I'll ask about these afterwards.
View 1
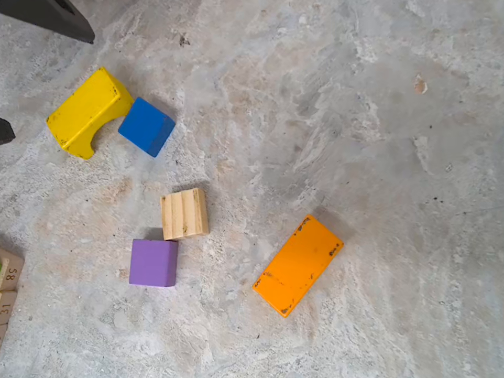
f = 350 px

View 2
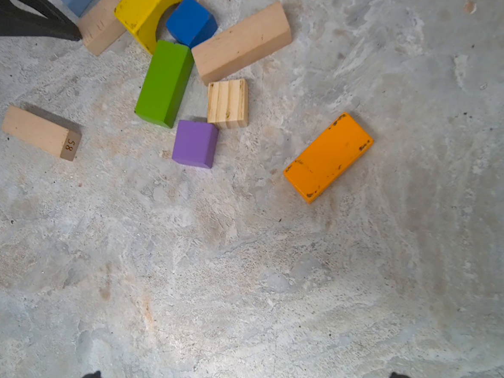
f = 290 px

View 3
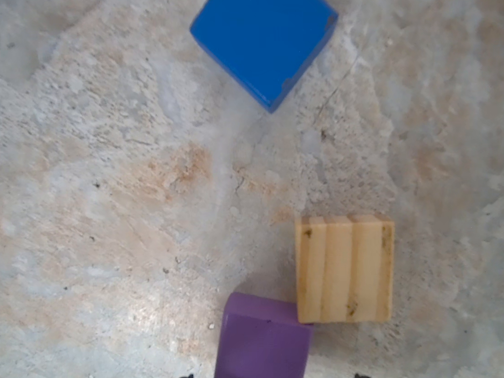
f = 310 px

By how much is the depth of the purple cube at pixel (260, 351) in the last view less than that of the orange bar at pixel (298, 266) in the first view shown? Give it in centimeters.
12.4 centimeters
